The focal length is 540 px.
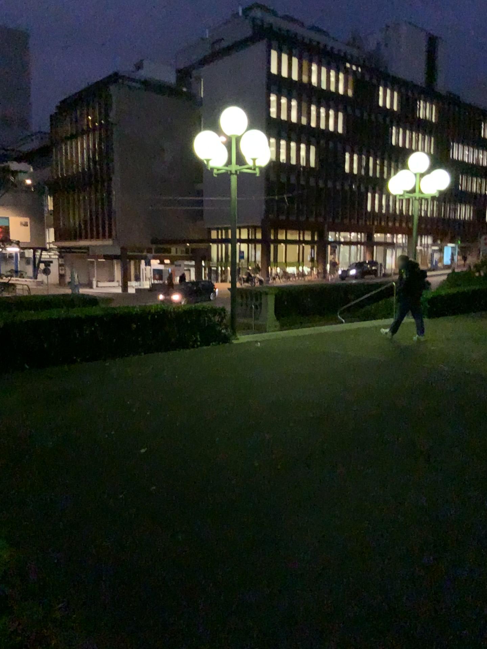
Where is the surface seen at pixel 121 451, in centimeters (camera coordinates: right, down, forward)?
(-98, 109, 439)

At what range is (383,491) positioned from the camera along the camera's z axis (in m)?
3.66

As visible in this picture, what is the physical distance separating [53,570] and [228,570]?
0.89 m

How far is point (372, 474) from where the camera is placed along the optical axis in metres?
3.96

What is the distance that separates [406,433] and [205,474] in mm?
1974

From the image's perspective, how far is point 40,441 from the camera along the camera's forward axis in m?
4.61

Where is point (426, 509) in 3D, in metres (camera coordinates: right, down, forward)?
(1.16, 1.22, 3.40)

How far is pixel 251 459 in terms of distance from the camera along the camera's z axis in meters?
4.24

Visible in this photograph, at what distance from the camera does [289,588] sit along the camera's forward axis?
8.52 ft

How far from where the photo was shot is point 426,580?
2.66 metres

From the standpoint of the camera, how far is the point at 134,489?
369 centimetres

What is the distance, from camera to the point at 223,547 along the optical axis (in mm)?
2957

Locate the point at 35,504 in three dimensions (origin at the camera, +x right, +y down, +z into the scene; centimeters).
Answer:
(-134, 121, 348)

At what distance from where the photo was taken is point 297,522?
3227mm
